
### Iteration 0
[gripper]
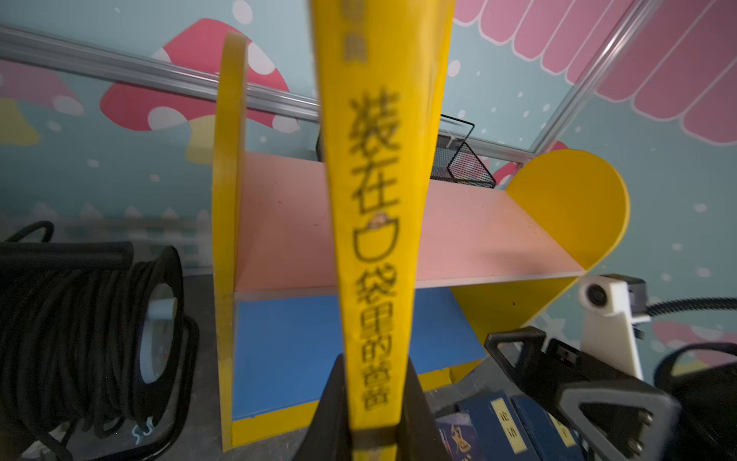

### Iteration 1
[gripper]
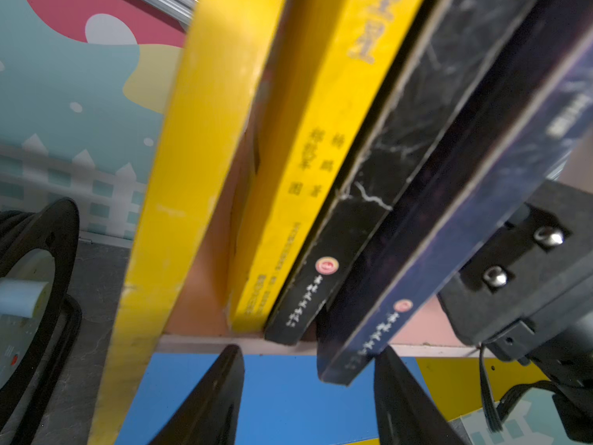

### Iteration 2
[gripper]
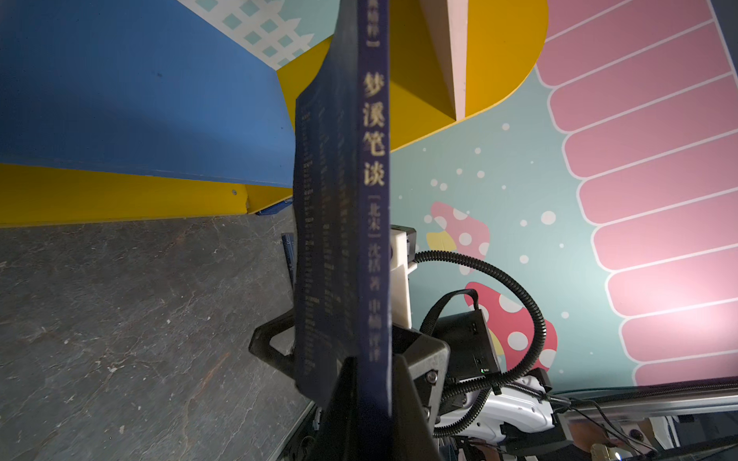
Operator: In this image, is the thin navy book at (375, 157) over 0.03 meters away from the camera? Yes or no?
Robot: Yes.
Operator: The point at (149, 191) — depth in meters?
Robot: About 0.344 meters.
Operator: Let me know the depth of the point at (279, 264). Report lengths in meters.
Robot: About 0.541 meters.
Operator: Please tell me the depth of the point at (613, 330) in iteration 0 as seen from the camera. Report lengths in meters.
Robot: About 0.245 meters.
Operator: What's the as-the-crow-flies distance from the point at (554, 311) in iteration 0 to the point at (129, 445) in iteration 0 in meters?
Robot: About 0.962 meters.
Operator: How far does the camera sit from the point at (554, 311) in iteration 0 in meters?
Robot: About 0.739 meters.
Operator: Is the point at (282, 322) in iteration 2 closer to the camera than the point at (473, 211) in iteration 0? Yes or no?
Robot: Yes.
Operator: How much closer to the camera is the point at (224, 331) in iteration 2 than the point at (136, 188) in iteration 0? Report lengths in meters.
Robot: 0.098 meters.
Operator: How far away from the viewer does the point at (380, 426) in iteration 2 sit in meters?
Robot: About 0.066 meters.
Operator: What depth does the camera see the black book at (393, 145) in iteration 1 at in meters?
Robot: About 0.052 meters.
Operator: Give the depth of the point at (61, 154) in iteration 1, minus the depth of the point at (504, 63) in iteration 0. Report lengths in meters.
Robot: -0.175 meters.
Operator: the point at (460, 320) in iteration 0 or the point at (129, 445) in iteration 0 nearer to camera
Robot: The point at (129, 445) in iteration 0.
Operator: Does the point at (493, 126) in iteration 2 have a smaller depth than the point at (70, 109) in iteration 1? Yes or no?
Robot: No.
